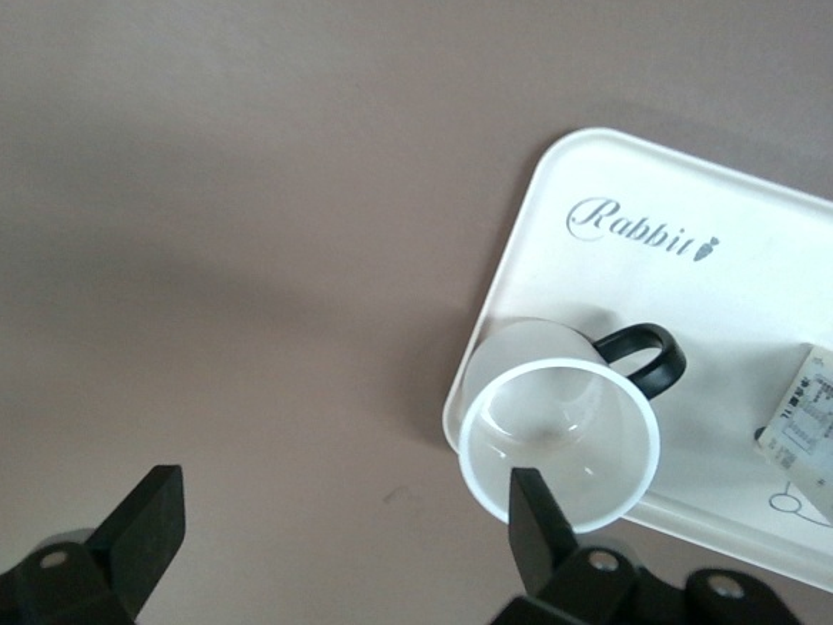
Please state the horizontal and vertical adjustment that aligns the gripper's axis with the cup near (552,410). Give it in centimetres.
right by 11.9 centimetres, then down by 3.2 centimetres

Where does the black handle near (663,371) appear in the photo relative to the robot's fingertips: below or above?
above

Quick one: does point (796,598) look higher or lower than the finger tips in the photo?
lower

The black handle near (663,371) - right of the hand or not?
yes

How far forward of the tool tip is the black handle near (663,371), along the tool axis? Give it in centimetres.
10.1 centimetres

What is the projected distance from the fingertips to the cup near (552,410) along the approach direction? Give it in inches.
7.3 inches

